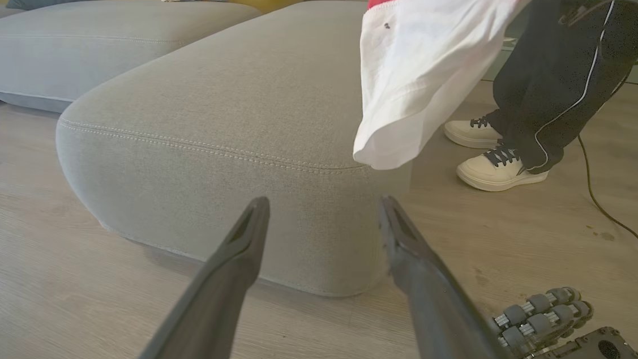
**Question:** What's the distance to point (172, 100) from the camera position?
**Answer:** 39.9 centimeters.

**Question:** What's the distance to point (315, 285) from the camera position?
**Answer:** 41.8 centimeters.

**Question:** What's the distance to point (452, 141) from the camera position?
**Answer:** 97.5 centimeters.

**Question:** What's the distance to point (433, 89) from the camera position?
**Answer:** 14.4 centimeters.

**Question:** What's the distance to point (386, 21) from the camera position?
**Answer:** 19.3 centimeters.

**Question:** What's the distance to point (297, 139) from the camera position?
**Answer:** 33.7 centimeters.

